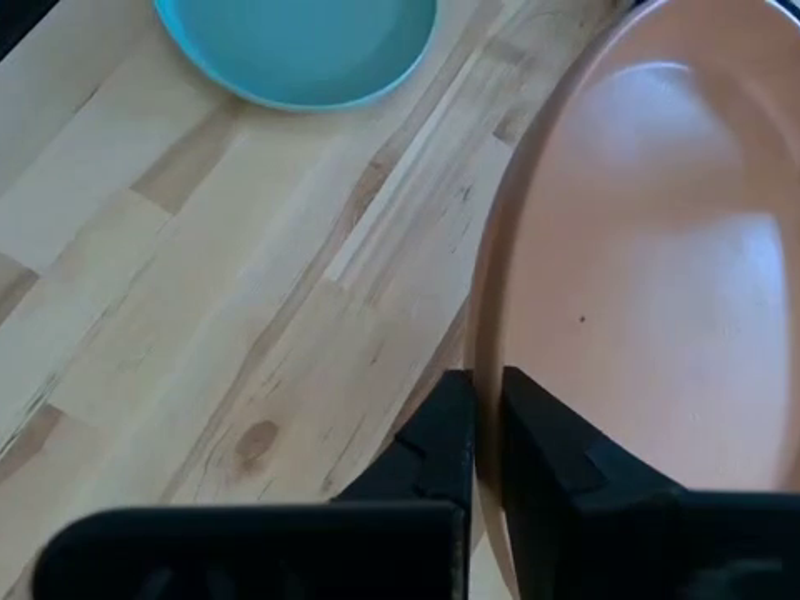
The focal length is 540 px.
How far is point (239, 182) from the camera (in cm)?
34.2
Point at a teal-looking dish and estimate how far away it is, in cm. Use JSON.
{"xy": [300, 49], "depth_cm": 36.2}
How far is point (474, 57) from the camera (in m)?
0.395
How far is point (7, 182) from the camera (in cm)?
31.0
